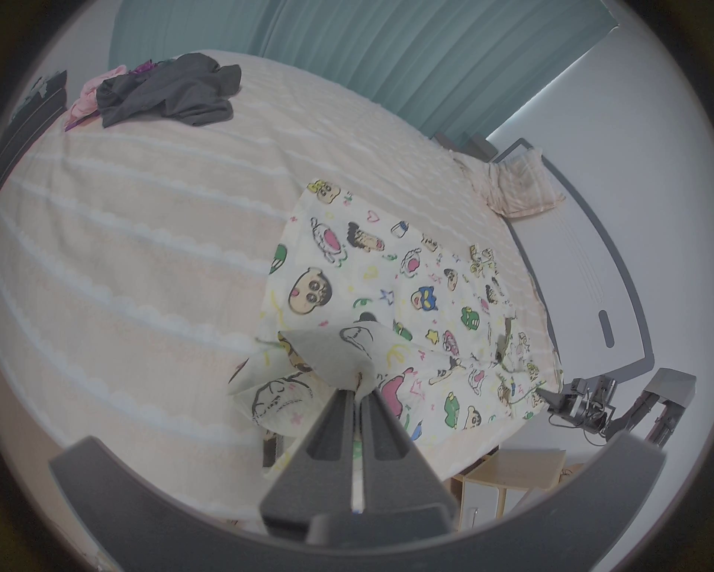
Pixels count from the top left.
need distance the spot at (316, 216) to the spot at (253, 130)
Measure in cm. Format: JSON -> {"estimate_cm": 23.7}
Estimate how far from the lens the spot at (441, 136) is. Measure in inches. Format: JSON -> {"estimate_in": 47.5}
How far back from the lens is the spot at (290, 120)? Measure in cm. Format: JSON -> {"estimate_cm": 31.6}
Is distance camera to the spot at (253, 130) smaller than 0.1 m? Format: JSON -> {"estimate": false}
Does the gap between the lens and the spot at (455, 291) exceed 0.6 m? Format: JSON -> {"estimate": false}
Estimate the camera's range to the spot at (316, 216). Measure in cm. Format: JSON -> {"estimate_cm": 23.0}
